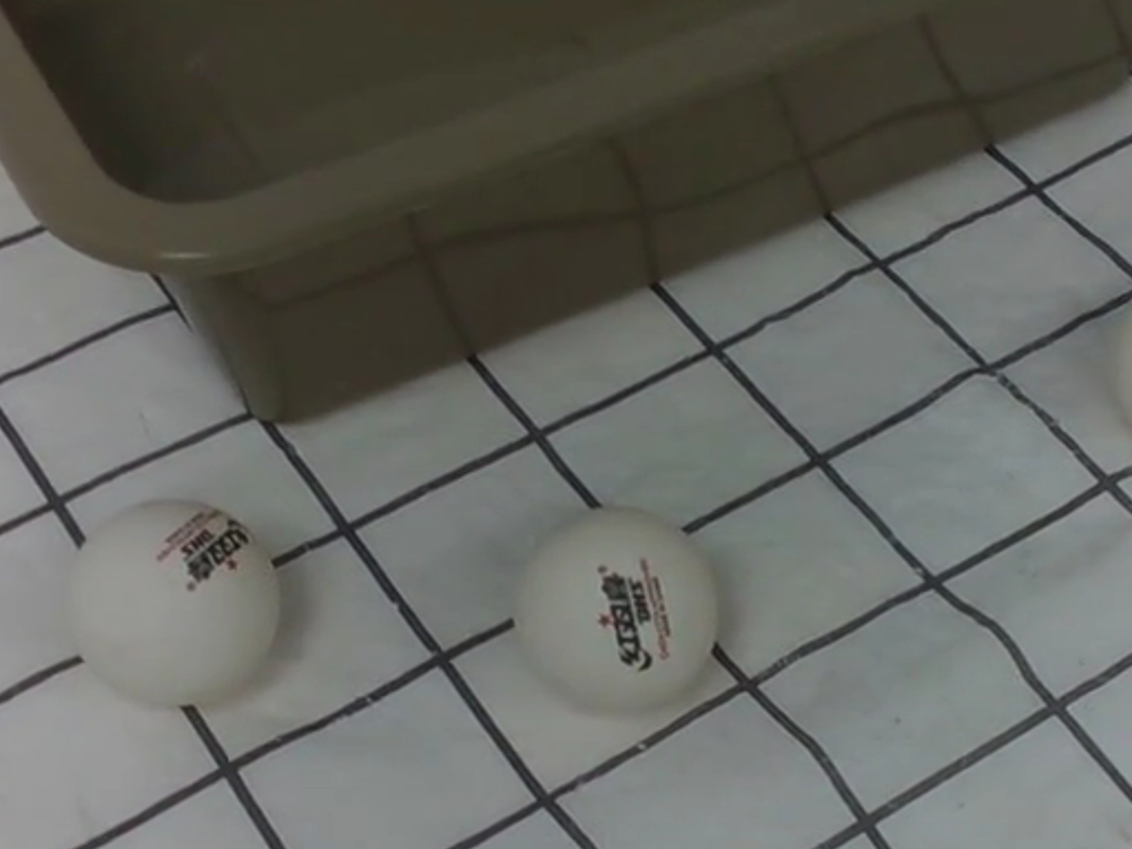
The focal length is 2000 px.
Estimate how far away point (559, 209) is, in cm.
41.1
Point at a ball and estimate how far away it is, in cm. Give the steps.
Position in the image: (169, 579)
Edges: (69, 604), (278, 604)
Apparent size = 278 - 69 = 209 px
Physical size ≈ 3.9 cm
Distance from the camera = focal length * physical size / apparent size = 2000 * 3.9 / 209 = 37.3 cm
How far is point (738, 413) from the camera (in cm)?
44.6
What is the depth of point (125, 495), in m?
0.429
